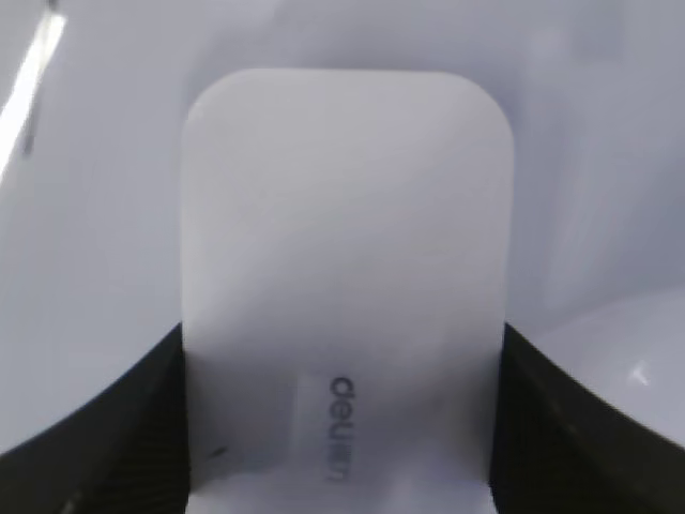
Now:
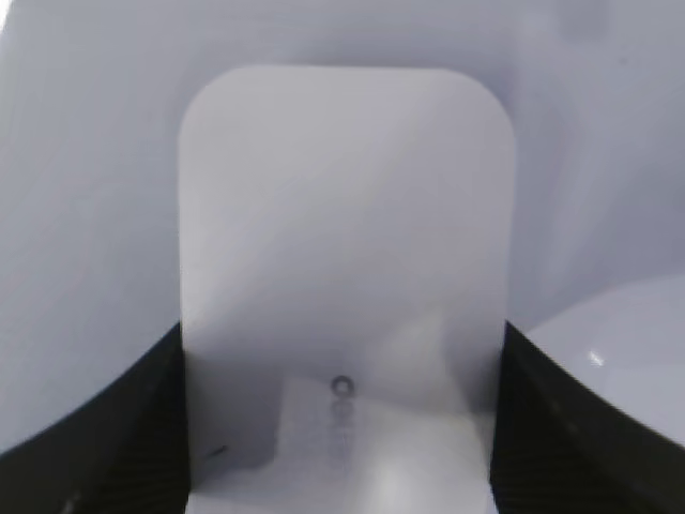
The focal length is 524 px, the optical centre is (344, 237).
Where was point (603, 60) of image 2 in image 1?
[671, 172]
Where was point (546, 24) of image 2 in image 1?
[615, 143]
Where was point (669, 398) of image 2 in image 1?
out of view
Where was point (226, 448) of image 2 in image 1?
moved
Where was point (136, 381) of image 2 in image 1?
on the gripper
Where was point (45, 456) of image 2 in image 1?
on the gripper
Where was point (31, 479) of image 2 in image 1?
on the gripper
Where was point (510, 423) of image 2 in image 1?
on the gripper
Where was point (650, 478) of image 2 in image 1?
on the gripper
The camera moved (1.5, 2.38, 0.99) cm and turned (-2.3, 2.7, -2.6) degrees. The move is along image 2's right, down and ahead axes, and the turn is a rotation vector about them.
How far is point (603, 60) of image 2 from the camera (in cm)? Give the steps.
Match in image 1: (671, 172)
Lens distortion: small
With the camera's turn undone = (671, 172) rotated by (2.3, -2.7, 2.6) degrees = (642, 167)
Shift in y = 167 − 60 = 107 px
Pixels from centre = 167 − 237 = -70 px
Depth = (focal length × move down − pixels from centre × move ahead) ÷ shift = (524 × 2.38 − (-70) × 0.99) ÷ 107 = (1247.12 − (-69.3)) ÷ 107 = 1316.42 ÷ 107 = 12.3 cm
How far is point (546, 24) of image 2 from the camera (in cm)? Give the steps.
Match in image 1: (615, 143)
Lens distortion: small
With the camera's turn undone = (615, 143) rotated by (2.3, -2.7, 2.6) degrees = (591, 135)
Shift in y = 135 − 24 = 111 px
Pixels from centre = 135 − 237 = -102 px
Depth = (focal length × move down − pixels from centre × move ahead) ÷ shift = (524 × 2.38 − (-102) × 0.99) ÷ 111 = (1247.12 − (-100.98)) ÷ 111 = 1348.1 ÷ 111 = 12.1 cm
